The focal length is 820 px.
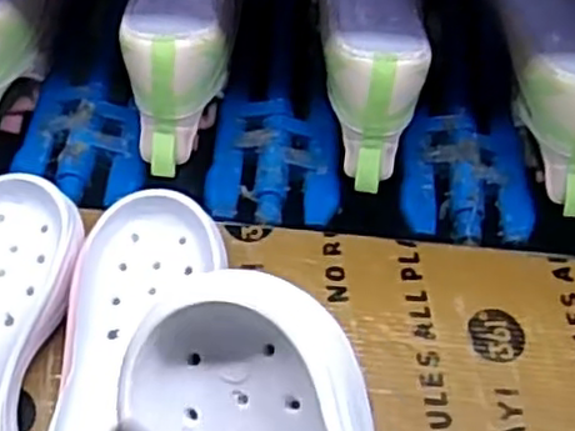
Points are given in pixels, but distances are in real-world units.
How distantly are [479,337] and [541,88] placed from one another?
0.564 feet

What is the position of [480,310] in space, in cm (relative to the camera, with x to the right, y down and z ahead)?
(11.5, 5.7, 49.5)

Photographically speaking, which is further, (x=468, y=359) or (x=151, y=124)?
(x=151, y=124)

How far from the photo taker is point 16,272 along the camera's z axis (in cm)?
46.2

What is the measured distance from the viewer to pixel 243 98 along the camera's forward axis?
629 mm

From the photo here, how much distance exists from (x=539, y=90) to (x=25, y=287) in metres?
0.346

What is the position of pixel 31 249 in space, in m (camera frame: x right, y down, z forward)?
(-0.148, 0.020, 0.469)

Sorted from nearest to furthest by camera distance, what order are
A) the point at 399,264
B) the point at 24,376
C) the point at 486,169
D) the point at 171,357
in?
the point at 171,357
the point at 24,376
the point at 399,264
the point at 486,169

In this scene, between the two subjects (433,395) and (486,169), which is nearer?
(433,395)

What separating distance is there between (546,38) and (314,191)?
190 millimetres

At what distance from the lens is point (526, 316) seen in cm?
49.4

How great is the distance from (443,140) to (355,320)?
189mm

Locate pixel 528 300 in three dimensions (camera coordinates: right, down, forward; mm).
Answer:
(145, 51, 501)

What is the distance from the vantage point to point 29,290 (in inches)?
17.92

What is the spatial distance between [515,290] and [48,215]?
28.5cm

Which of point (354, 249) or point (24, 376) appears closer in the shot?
point (24, 376)

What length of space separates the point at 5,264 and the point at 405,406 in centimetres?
24.0

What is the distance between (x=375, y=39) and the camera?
20.98 inches

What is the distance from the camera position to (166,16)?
540mm

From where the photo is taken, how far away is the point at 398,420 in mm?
455

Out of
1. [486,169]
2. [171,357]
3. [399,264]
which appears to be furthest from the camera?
[486,169]

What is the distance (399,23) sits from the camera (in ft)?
1.830

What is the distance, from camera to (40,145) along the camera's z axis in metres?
0.585
